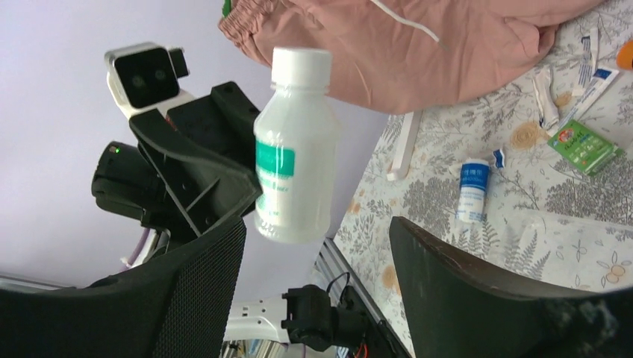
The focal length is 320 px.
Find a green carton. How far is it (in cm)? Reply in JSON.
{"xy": [576, 142], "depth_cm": 32.5}
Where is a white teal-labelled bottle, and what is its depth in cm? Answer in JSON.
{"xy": [297, 126], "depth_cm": 15.2}
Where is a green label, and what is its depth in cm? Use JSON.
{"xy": [273, 156], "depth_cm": 15.8}
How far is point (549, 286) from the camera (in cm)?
7.3
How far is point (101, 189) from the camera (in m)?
0.295
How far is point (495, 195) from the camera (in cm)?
41.6
